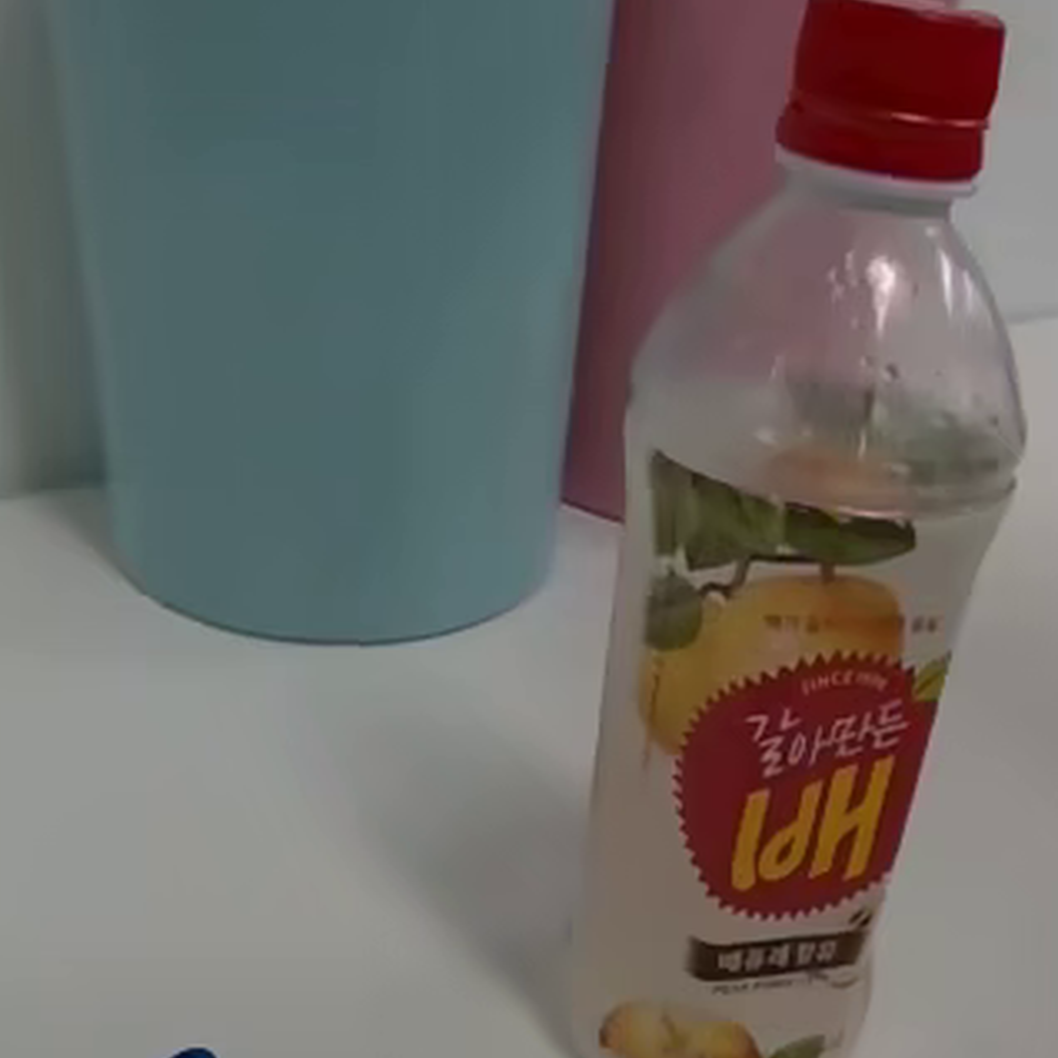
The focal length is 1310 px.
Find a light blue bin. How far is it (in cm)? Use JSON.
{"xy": [317, 207], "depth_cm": 34.3}
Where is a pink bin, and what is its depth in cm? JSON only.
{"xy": [733, 138], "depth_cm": 43.8}
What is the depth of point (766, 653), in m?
0.214
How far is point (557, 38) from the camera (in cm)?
35.1
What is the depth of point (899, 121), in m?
0.187
